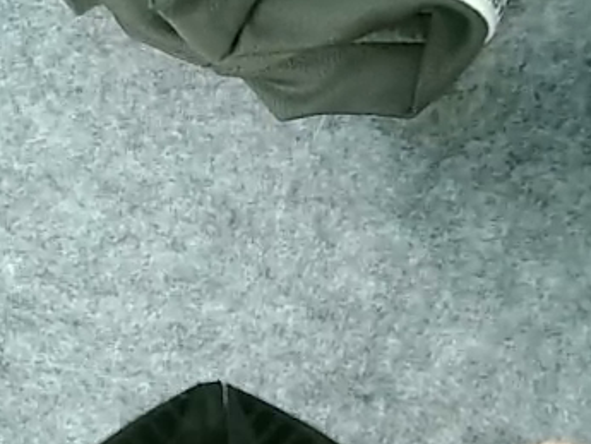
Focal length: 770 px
> By what amount is point (x=41, y=326) deeper than point (x=564, y=31) (centimeters)? No need to be exact. Tell me briefly.
Around 3 cm, I think.
> What's the distance from my viewpoint to point (x=35, y=216) (centimeters)? No need to be exact. Tell me briefly.
Its depth is about 21 cm.
> If I drew a straight line from point (x=35, y=216) to point (x=562, y=376), how long would it be (centimeters)? No need to be exact. Tell me briefly.
Straight line: 15 cm.
> What's the z-distance of point (x=307, y=160) from the camera (centimeters)? No need to be exact. Tell me briefly.
I'd say 20 cm.
